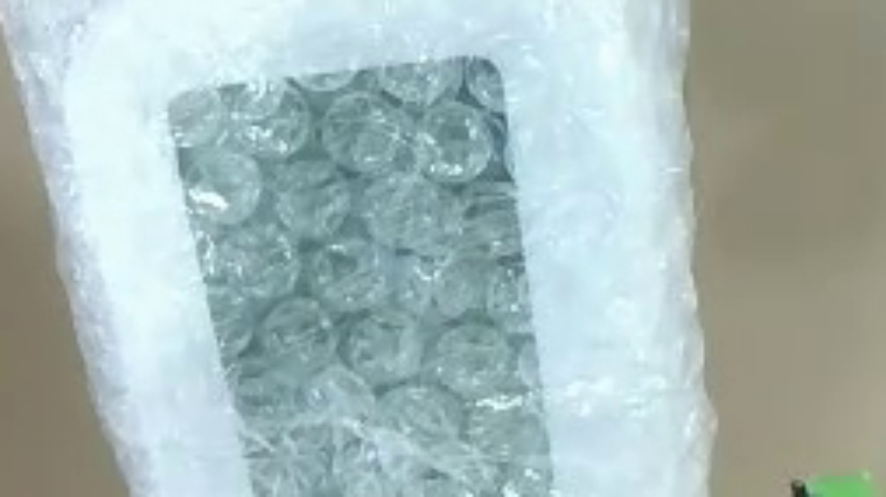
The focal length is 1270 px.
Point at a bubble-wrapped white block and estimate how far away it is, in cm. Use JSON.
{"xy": [351, 99], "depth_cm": 14.5}
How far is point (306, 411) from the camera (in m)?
0.16
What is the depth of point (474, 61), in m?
0.14
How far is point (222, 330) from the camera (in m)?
0.16
